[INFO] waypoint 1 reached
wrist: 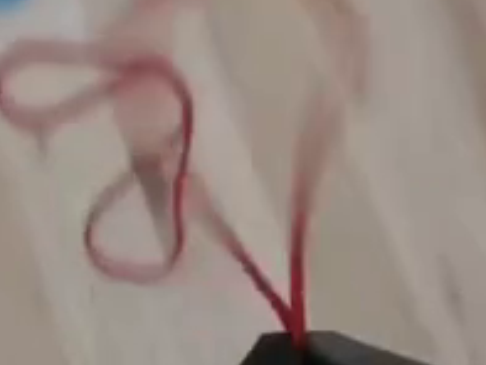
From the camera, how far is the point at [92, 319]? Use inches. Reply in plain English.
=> From where the picture was taken, the point at [92, 319] is about 10.7 inches away.
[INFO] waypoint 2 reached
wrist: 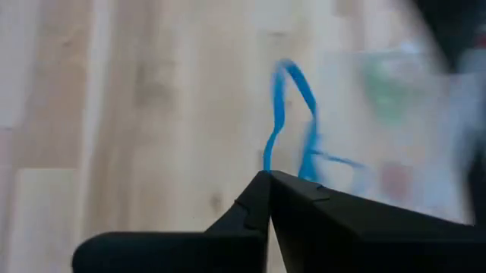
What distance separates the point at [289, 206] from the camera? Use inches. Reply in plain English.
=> The point at [289, 206] sits 3.0 inches from the camera.
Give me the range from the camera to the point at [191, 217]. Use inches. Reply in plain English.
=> The point at [191, 217] appears at a camera distance of 9.6 inches.
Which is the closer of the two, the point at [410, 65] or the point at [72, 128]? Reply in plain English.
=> The nearer to the camera, of the point at [410, 65] and the point at [72, 128], is the point at [72, 128].
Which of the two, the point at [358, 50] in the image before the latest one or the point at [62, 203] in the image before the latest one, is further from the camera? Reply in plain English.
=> Comparing how far the point at [358, 50] in the image before the latest one and the point at [62, 203] in the image before the latest one are from the camera, the farther is the point at [358, 50] in the image before the latest one.
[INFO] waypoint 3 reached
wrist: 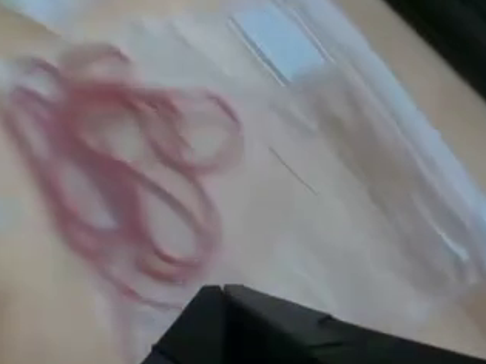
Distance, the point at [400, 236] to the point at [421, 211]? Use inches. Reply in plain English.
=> The point at [400, 236] and the point at [421, 211] sit about 0.6 inches from each other.
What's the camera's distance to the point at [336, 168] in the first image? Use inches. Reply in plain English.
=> The distance from the camera to the point at [336, 168] in the first image is 12.5 inches.
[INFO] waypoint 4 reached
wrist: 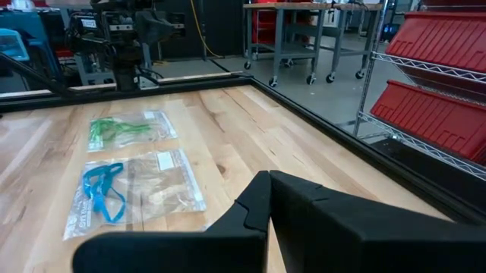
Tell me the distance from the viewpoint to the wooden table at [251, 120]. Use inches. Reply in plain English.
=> The wooden table at [251, 120] is at a depth of 21.2 inches.
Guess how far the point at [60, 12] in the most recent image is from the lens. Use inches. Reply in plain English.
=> Relative to the camera, the point at [60, 12] in the most recent image sits at a depth of 80.9 inches.
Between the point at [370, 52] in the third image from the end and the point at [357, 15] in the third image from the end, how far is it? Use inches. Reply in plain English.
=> The Euclidean distance from the point at [357, 15] in the third image from the end to the point at [370, 52] in the third image from the end measures 2.4 inches.
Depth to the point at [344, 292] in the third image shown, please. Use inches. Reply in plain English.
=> The depth of the point at [344, 292] in the third image shown is 7.5 inches.
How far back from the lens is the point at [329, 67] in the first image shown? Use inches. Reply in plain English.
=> From where the picture was taken, the point at [329, 67] in the first image shown is about 13.1 inches away.
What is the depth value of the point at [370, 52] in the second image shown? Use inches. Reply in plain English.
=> The camera is separated from the point at [370, 52] in the second image shown by 14.4 inches.
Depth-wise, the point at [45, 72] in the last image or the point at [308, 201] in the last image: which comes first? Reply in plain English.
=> Weighing the point at [45, 72] in the last image against the point at [308, 201] in the last image for camera distance, the nearer is the point at [308, 201] in the last image.
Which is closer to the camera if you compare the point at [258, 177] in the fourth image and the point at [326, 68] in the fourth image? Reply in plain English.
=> The point at [258, 177] in the fourth image and the point at [326, 68] in the fourth image differ in depth, and the closer of them is the point at [258, 177] in the fourth image.
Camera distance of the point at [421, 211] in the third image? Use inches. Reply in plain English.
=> The image puts the point at [421, 211] in the third image at a depth of 8.4 inches.
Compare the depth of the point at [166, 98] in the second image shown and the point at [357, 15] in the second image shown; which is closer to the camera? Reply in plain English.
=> From the camera's viewpoint, the closer of the point at [166, 98] in the second image shown and the point at [357, 15] in the second image shown is the point at [166, 98] in the second image shown.
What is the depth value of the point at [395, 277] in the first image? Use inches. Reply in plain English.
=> The camera is separated from the point at [395, 277] in the first image by 12.1 inches.
